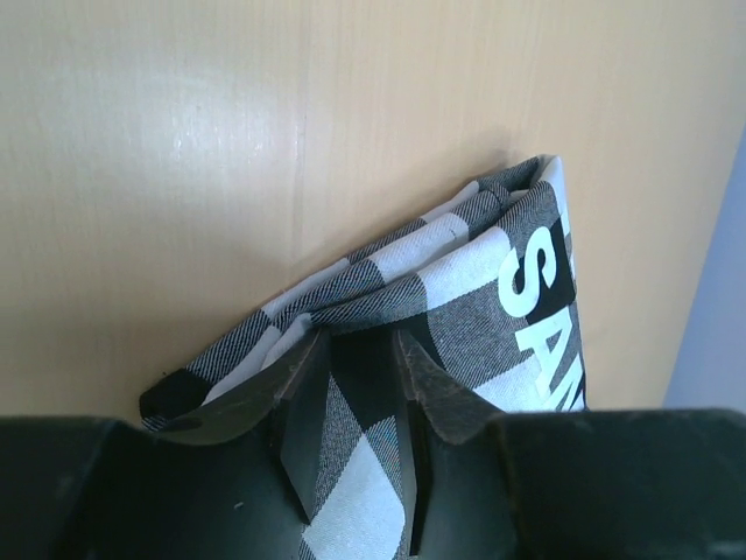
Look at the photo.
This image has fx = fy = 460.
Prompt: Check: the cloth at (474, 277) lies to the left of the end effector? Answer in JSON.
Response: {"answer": false}

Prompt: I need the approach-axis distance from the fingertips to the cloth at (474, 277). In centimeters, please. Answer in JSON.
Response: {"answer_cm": 1.9}

